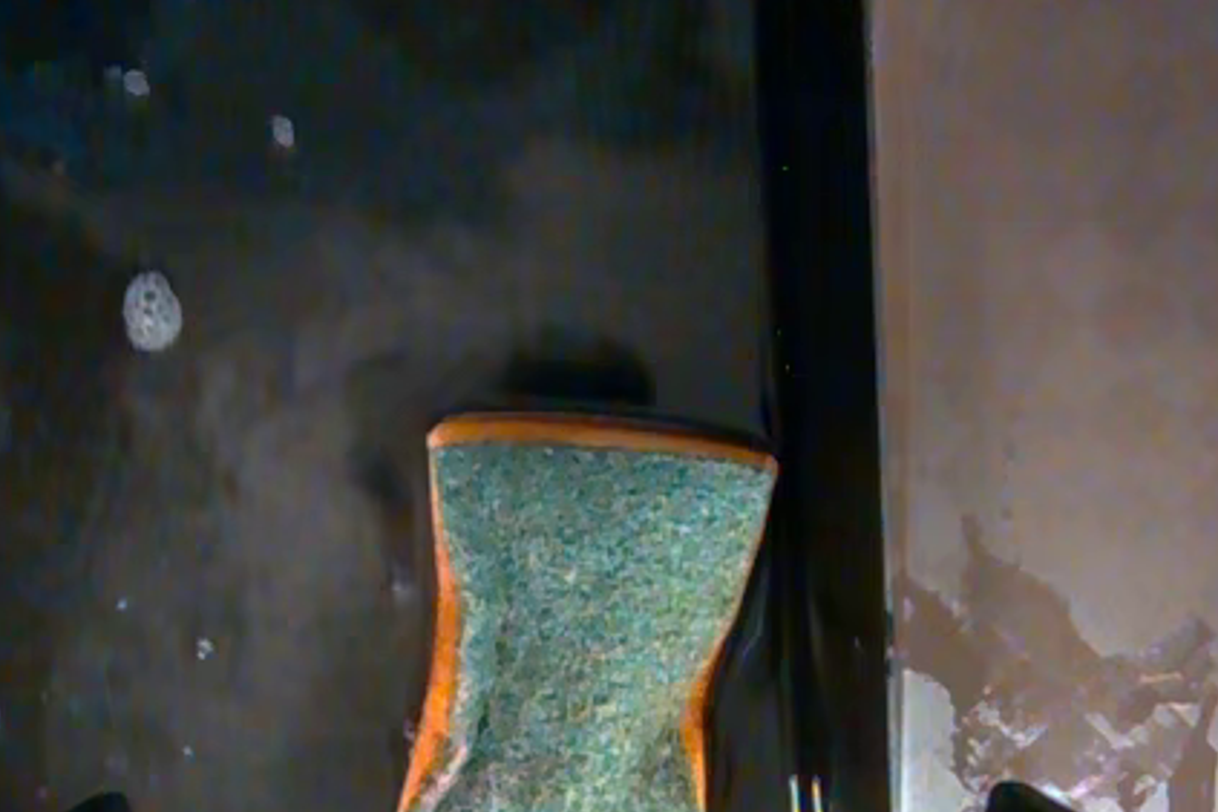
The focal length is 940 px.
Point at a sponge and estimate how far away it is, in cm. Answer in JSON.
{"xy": [600, 511], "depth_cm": 14.2}
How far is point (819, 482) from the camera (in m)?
0.169
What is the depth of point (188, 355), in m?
0.166
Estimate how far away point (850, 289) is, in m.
0.164
